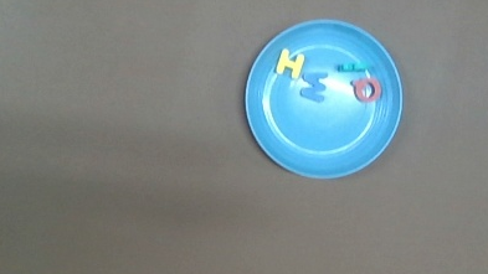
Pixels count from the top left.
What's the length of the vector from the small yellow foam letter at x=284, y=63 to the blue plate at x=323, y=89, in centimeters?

6.0 centimeters

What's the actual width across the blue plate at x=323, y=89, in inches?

7.7 inches

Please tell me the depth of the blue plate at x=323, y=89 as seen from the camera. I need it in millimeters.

617 millimeters

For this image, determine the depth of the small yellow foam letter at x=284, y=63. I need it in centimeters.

60.6 centimeters

